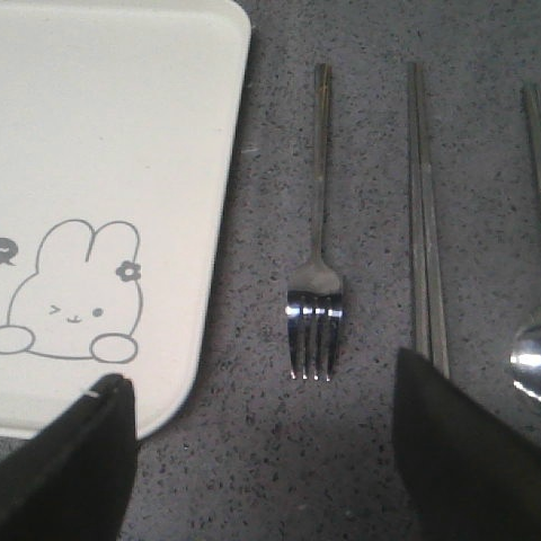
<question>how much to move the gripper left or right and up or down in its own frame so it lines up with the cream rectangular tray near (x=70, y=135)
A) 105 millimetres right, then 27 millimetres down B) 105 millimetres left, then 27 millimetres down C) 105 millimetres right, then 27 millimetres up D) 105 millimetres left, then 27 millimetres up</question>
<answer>D)</answer>
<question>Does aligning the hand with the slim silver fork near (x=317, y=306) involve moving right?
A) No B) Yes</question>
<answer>B)</answer>
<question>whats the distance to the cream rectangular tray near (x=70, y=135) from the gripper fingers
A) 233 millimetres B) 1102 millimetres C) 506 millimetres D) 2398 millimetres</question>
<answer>A)</answer>
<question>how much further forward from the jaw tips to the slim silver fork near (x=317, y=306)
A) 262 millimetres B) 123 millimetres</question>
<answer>B)</answer>
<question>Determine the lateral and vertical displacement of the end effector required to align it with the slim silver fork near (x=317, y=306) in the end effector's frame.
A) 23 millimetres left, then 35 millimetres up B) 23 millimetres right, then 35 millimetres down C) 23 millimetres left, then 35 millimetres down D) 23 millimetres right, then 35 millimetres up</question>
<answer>B)</answer>
